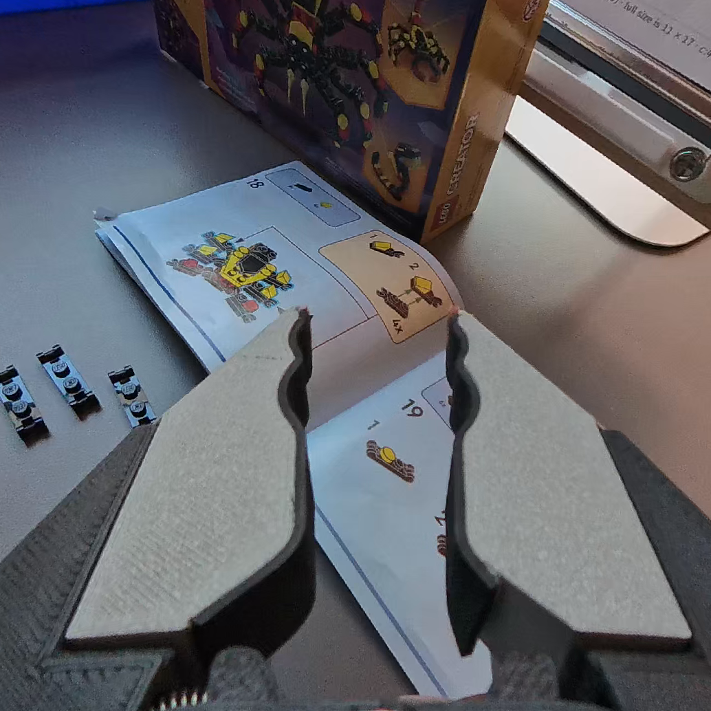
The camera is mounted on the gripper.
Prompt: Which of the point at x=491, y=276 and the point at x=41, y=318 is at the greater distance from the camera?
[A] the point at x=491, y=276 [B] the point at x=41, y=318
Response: [A]

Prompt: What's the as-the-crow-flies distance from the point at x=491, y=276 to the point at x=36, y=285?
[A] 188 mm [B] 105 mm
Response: [A]

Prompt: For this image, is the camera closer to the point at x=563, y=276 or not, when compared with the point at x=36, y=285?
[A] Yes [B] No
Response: [B]

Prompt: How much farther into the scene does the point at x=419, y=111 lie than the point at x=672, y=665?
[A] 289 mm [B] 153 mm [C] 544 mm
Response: [B]

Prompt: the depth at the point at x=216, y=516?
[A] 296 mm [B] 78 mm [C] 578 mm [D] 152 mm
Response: [B]

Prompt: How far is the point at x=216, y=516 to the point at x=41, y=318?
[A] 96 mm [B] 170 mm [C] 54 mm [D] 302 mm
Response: [B]

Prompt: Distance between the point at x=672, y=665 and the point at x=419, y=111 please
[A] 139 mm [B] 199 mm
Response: [B]

